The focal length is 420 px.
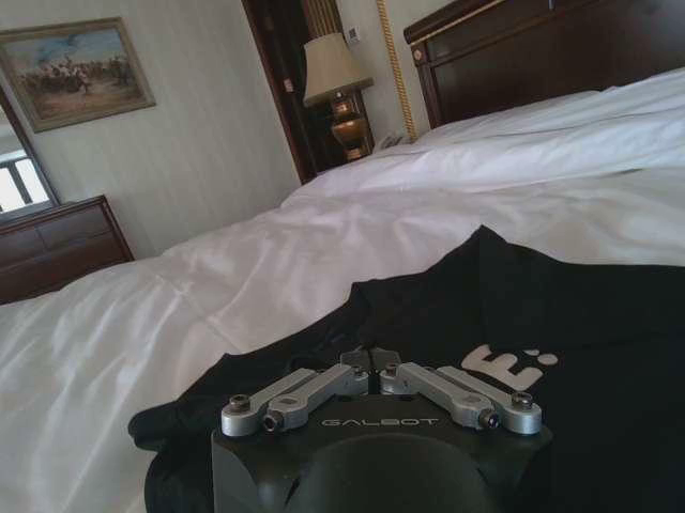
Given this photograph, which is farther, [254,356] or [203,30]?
[203,30]

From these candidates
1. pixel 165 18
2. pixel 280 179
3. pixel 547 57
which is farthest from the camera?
pixel 280 179

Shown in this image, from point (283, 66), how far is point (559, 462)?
3.767 meters

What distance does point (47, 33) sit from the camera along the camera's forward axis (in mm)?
2744

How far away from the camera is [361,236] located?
2.484 ft

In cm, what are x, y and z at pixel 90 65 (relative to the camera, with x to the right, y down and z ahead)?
(-175.0, -135.6, 288.7)

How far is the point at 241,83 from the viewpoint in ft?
11.407

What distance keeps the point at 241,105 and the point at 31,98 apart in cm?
142.9

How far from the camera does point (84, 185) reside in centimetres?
294.3

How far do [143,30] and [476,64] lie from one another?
2480 mm

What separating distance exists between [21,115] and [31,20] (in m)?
0.609

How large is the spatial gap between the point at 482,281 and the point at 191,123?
3355 millimetres

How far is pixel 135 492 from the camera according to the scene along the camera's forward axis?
293 mm

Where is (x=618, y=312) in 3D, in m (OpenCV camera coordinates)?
(0.215, 0.040, 0.329)

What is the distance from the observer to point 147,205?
3180 millimetres

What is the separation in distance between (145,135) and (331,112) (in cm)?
153.5

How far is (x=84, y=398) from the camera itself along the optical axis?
18.46 inches

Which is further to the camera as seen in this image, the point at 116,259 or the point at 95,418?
the point at 116,259

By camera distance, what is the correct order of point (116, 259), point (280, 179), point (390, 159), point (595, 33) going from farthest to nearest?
point (280, 179) → point (116, 259) → point (595, 33) → point (390, 159)

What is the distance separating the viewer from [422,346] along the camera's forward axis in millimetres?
369

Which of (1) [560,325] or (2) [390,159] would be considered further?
(2) [390,159]

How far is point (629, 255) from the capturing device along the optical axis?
1.382ft

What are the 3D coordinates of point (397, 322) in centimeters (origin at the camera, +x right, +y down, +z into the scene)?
(5.3, 6.0, 42.1)
